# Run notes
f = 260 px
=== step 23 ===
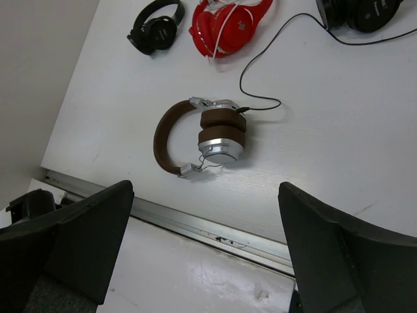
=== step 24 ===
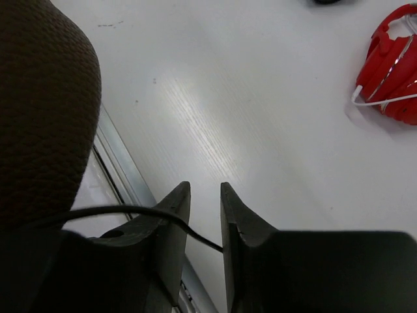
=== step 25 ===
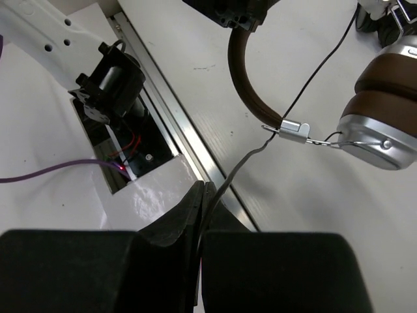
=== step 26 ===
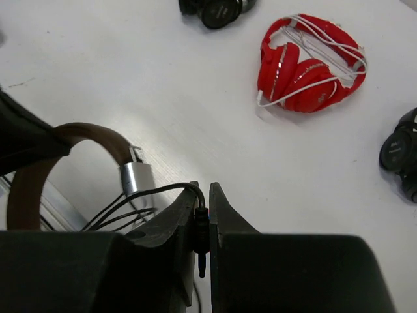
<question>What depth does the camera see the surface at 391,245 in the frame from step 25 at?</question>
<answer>About 35.2 centimetres from the camera.</answer>
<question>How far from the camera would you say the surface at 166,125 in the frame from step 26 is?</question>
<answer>Around 40.2 centimetres.</answer>
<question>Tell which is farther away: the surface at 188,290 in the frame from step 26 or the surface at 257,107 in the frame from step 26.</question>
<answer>The surface at 257,107 in the frame from step 26 is deeper.</answer>
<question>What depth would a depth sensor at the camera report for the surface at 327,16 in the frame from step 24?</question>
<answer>39.2 centimetres.</answer>
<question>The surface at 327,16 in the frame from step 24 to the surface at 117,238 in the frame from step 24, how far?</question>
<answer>Around 44.7 centimetres, point to point.</answer>
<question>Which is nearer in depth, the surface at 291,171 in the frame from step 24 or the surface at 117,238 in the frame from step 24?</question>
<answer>The surface at 117,238 in the frame from step 24, it seems.</answer>
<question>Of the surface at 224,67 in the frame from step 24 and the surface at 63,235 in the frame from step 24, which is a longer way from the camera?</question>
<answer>The surface at 224,67 in the frame from step 24 is further.</answer>
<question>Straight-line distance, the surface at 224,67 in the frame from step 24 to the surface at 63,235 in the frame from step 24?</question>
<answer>It's about 37.5 centimetres.</answer>
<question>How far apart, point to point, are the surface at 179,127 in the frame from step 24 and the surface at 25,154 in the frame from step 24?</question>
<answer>Around 31.7 centimetres.</answer>
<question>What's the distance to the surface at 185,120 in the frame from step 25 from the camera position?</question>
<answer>The depth is 44.0 centimetres.</answer>
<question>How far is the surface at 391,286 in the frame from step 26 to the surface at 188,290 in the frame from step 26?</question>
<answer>Roughly 41.4 centimetres.</answer>
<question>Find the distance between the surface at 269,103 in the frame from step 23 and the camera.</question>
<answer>Looks like 45.5 centimetres.</answer>
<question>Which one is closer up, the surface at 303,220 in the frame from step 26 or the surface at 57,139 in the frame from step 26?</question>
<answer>It looks like the surface at 57,139 in the frame from step 26 is nearer.</answer>
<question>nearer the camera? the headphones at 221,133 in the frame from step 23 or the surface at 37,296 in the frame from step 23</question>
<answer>The surface at 37,296 in the frame from step 23 sits closer.</answer>
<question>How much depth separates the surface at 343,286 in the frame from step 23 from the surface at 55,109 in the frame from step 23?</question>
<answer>The surface at 55,109 in the frame from step 23 is 72.9 centimetres farther back.</answer>
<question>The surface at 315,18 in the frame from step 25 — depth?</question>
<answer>Close to 48.9 centimetres.</answer>
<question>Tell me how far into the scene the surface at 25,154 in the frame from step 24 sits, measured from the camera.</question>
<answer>I'd say 5.0 centimetres.</answer>
